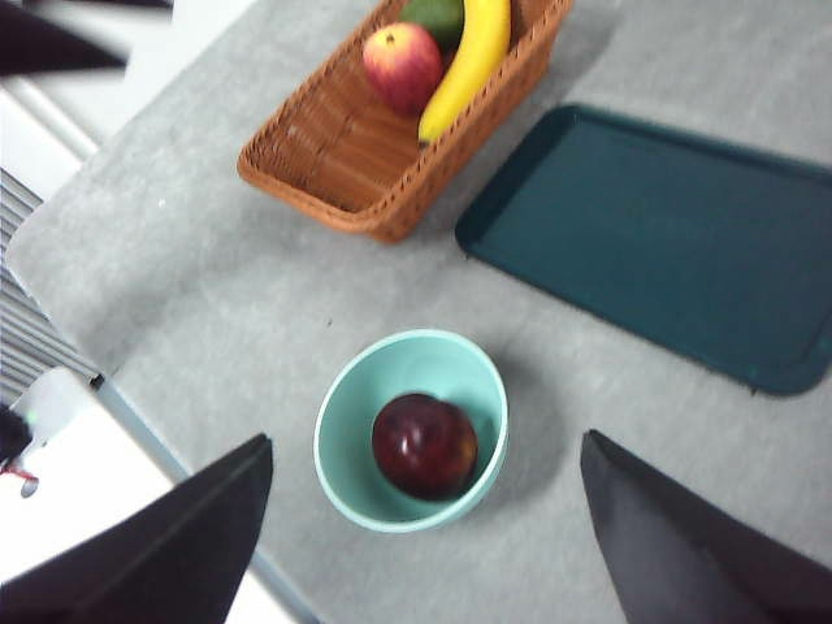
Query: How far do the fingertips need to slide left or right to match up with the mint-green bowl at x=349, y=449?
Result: 4.8 centimetres to the left.
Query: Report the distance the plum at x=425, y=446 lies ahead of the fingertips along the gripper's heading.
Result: 16.7 centimetres.
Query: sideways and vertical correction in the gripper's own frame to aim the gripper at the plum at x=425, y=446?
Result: 0.1 centimetres to the left and 11.3 centimetres down.
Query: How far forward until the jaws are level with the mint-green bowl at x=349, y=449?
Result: 20.3 centimetres.
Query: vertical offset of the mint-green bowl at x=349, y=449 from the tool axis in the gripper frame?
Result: 13.9 centimetres down.
